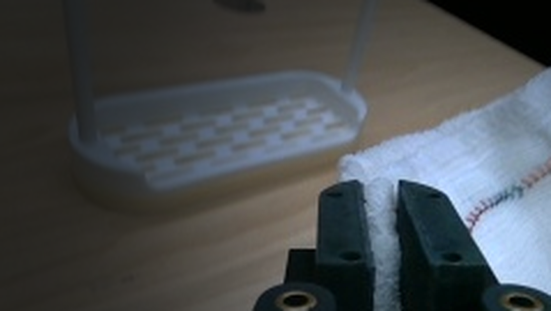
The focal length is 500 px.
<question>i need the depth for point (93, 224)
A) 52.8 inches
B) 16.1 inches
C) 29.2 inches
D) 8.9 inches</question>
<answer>D</answer>
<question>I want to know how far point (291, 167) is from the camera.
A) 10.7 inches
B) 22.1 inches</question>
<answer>A</answer>
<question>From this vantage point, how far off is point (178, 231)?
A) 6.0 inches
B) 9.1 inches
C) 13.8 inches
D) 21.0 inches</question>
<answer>B</answer>
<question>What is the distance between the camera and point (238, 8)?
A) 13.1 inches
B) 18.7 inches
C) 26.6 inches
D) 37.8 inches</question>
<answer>B</answer>
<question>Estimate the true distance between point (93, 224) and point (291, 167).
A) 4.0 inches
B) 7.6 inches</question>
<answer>A</answer>
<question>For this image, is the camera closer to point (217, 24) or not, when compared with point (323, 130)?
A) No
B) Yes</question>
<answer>A</answer>
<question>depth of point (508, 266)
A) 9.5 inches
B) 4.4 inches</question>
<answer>B</answer>
